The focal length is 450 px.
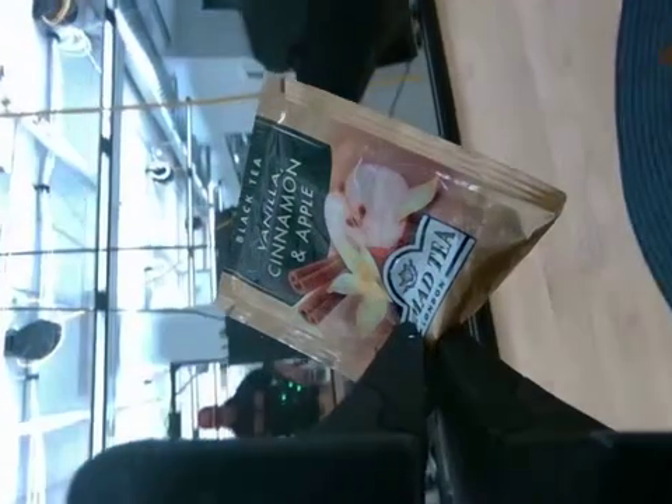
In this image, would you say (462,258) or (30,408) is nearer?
(462,258)

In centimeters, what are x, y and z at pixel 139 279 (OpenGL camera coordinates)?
(-150.9, -21.2, -365.3)

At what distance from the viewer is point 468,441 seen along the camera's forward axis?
7.0 cm

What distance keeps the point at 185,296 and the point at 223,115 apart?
1.640m

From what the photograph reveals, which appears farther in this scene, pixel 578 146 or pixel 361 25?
pixel 578 146

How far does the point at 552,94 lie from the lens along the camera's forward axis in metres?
0.332

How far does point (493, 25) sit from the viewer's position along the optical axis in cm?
42.2

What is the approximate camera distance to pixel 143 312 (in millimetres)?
3607

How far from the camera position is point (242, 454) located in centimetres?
3.6

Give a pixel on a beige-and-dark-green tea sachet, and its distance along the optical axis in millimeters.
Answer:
(363, 223), 104 millimeters

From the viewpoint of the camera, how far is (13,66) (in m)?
3.359

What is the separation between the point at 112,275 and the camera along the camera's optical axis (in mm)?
3622

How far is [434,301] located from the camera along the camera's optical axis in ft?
0.316

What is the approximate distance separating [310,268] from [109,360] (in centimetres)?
386.8

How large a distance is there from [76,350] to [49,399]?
0.365 m

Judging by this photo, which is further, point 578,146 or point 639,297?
point 578,146

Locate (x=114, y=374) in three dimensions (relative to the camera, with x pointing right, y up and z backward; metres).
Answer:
(-1.632, -0.908, -3.500)

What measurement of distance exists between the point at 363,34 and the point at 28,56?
13.744ft
